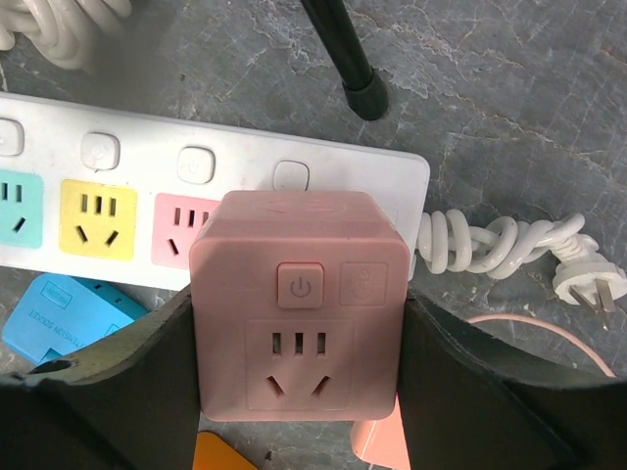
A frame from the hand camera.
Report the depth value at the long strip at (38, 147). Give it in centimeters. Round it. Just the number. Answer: 18
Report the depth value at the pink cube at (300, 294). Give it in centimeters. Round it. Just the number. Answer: 11
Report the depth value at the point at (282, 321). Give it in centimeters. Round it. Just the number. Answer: 12
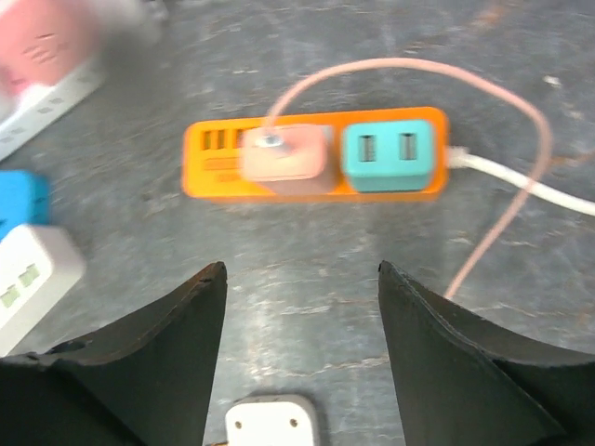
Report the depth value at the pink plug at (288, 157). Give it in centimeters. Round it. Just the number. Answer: 19
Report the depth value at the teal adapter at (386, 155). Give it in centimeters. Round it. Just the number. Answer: 18
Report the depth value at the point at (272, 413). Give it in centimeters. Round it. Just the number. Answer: 24
